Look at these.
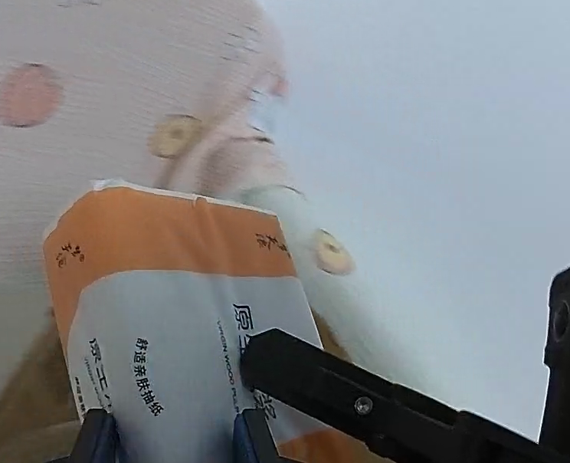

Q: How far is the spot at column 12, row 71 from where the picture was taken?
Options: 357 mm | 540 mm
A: 357 mm
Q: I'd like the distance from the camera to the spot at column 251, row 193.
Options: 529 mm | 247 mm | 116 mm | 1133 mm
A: 529 mm
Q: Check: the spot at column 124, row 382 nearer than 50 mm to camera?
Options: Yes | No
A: No
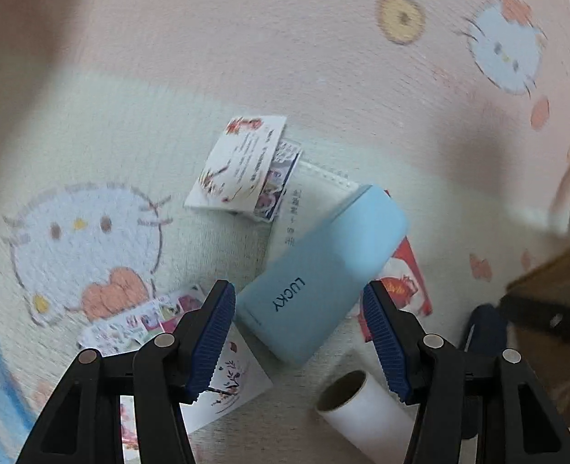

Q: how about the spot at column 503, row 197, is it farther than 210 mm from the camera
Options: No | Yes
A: Yes
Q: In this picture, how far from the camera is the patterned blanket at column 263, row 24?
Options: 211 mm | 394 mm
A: 211 mm
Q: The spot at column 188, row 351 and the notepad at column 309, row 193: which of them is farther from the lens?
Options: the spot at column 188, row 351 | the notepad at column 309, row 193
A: the notepad at column 309, row 193
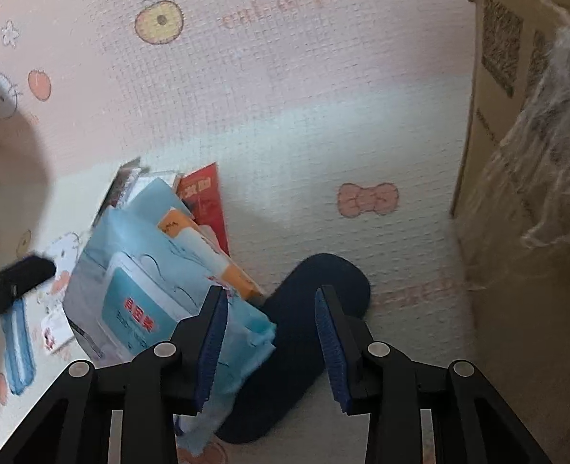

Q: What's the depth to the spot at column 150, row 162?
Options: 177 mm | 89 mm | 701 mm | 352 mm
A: 352 mm
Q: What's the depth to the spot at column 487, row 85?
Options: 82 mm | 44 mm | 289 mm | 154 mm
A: 82 mm
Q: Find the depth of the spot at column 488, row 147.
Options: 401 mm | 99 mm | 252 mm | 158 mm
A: 99 mm
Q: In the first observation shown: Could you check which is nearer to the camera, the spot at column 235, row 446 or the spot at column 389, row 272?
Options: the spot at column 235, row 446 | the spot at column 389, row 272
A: the spot at column 235, row 446
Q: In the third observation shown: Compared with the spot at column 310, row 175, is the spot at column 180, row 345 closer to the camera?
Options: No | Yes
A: Yes
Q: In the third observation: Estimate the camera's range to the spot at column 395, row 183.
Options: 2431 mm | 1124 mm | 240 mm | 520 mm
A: 240 mm
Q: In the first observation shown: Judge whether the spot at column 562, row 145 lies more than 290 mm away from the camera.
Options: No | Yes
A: Yes
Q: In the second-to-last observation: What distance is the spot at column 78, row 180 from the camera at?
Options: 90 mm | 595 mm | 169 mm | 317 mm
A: 169 mm
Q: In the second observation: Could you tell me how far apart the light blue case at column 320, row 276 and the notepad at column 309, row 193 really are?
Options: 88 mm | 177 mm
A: 88 mm
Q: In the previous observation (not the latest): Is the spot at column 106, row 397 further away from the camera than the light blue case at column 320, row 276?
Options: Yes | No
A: No
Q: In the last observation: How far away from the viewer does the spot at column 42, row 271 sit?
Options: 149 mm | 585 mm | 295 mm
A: 149 mm
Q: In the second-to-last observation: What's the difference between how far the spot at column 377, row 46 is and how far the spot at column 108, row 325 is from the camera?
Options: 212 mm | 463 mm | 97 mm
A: 97 mm
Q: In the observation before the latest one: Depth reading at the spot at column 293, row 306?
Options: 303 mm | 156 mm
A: 156 mm
